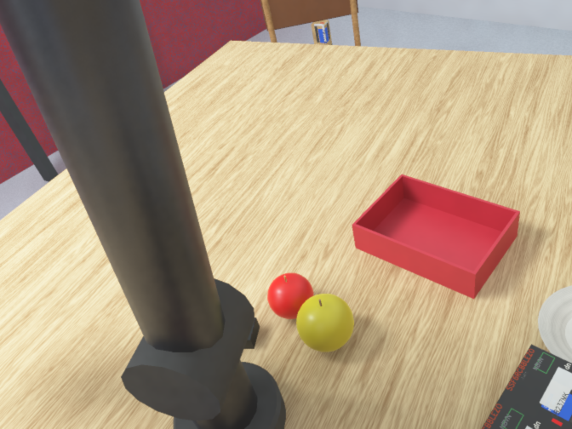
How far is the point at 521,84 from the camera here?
1.027 meters

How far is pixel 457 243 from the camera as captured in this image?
0.733 metres

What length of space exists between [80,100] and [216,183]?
0.688 metres

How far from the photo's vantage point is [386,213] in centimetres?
80.1

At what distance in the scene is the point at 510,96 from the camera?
1.001 m

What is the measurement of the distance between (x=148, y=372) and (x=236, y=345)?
8.1 cm

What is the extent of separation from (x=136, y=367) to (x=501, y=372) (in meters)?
0.396

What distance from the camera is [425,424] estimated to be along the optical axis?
0.549 metres

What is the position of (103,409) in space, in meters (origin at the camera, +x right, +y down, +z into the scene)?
(-0.224, 0.240, 0.652)

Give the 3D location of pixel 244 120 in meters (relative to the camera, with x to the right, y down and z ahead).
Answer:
(-0.089, -0.206, 1.137)

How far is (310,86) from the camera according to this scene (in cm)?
120.0

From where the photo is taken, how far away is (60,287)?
2.762 feet

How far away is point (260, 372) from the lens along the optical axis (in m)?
0.602

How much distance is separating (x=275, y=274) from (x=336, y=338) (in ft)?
0.603

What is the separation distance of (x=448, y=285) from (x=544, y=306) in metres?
0.120

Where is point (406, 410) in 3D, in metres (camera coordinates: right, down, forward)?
(0.134, 0.218, 0.565)

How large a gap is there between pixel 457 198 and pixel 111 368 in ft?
1.760

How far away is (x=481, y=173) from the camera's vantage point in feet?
2.766
